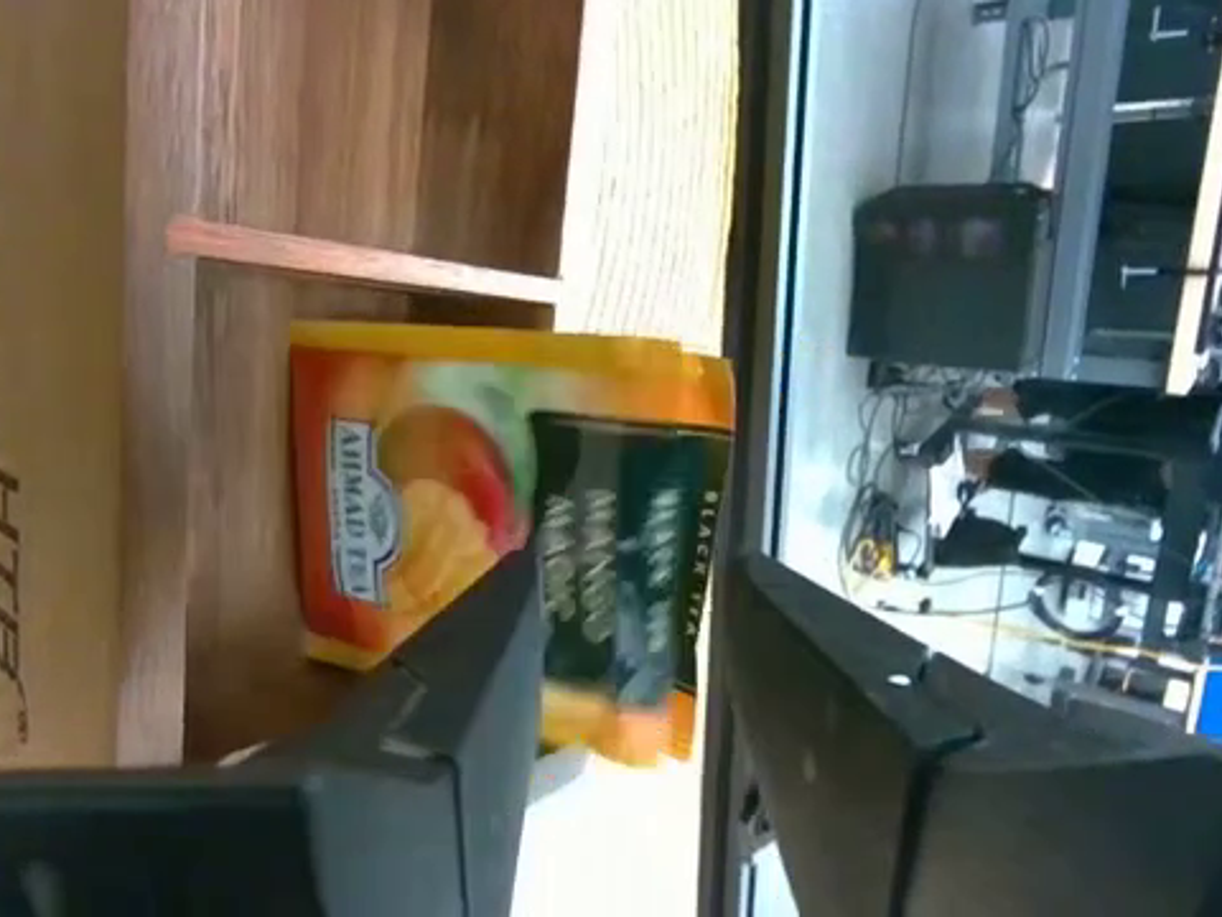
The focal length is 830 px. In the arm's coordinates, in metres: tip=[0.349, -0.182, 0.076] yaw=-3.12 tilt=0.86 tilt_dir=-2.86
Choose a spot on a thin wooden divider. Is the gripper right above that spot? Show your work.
Thin wooden divider: pixel (362, 255)
Spot straight below the gripper: (566, 571)
Gap right in the picture ≈ -0.020 m
Gap up in the picture ≈ 0.044 m
Picture right, in the arm's axes = (cos(yaw), sin(yaw)) = (cos(-3.12), sin(-3.12)) = (-1.000, -0.022)
Picture up, in the arm's axes = (-sin(yaw), cos(yaw)) = (0.022, -1.000)
Move = gap right · picture right + gap up · picture up = -0.020 · (-1.000, -0.022) + 0.044 · (0.022, -1.000) = (0.021, -0.044) m
New position = tip + move = (0.349, -0.182) + (0.021, -0.044) = (0.370, -0.226) m
Length of the move = √(0.021² + (-0.044)²) = 0.049 m
Lined up (within 0.02 m)? 0.049 ≥ 0.02, so no
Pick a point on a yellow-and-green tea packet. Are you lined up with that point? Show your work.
Yellow-and-green tea packet: pixel (500, 523)
Spot straight below the gripper: (566, 571)
Gap right in the picture ≈ 0.000 m
Gap up in the picture ≈ 0.005 m
Picture right, in the arm's axes = (cos(yaw), sin(yaw)) = (cos(-3.12), sin(-3.12)) = (-1.000, -0.022)
Picture up, in the arm's axes = (-sin(yaw), cos(yaw)) = (0.022, -1.000)
Move = gap right · picture right + gap up · picture up = 0.000 · (-1.000, -0.022) + 0.005 · (0.022, -1.000) = (0.000, -0.005) m
New position = tip + move = (0.349, -0.182) + (0.000, -0.005) = (0.349, -0.187) m
Length of the move = √(0.000² + (-0.005)²) = 0.005 m
Lined up (within 0.02 m)? 0.005 < 0.02, so yes
